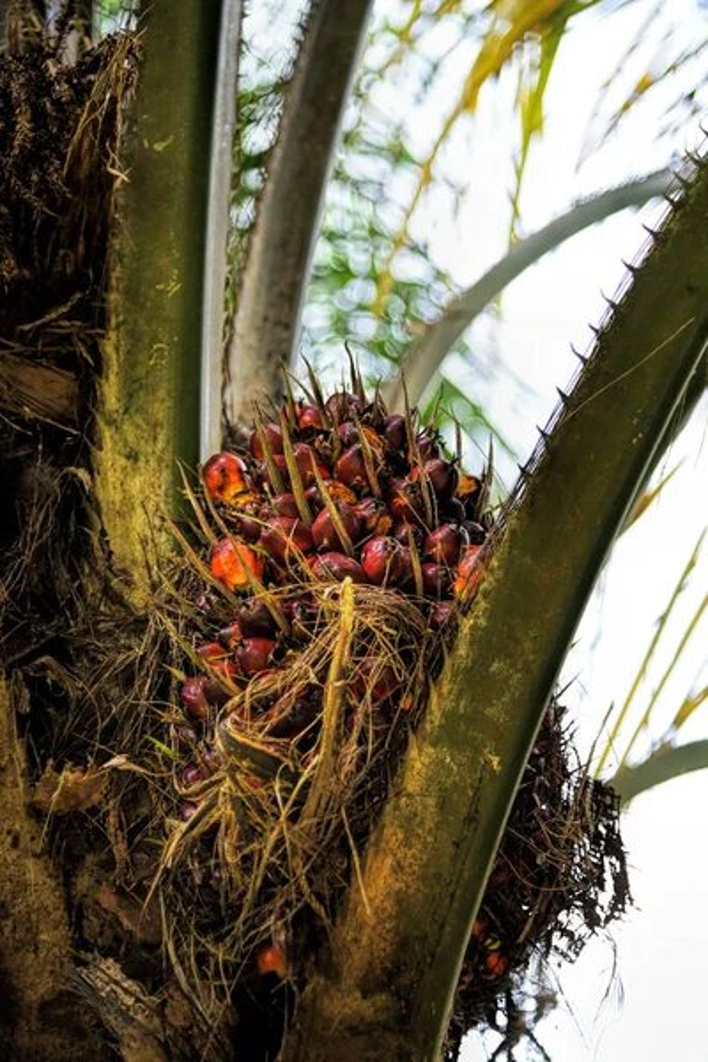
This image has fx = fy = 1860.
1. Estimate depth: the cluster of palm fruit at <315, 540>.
~132 centimetres
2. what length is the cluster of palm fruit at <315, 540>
~33 centimetres
